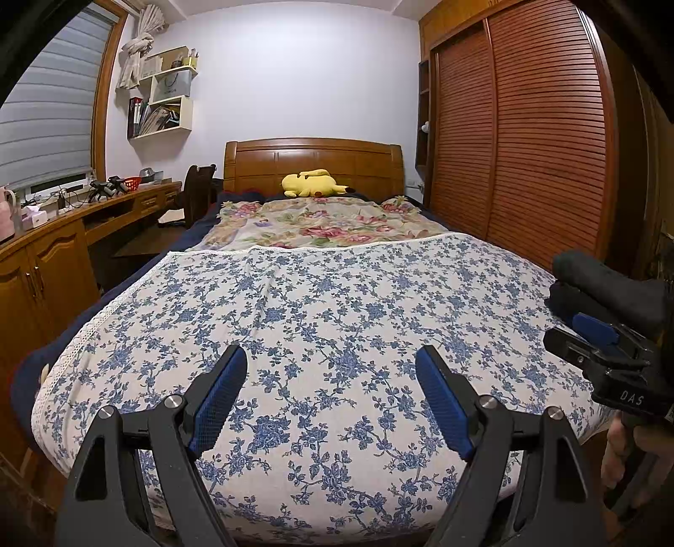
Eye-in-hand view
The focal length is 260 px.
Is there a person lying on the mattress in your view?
No, nobody is lying there.

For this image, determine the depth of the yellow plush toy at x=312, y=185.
~1.69 m.

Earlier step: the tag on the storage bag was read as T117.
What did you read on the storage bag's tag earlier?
The storage bag's tag read T117.

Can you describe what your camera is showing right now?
I see a bedroom with a wooden bed under a blue-and-white floral cover, a yellow plush toy near the headboard, a wooden desk by the window, a louvered wardrobe, and dark gripper fingers in the foreground.

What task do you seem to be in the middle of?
Handling bedding or folded fabric

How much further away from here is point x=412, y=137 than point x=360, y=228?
~0.61 m.

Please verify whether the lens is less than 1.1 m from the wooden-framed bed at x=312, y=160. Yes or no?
No.

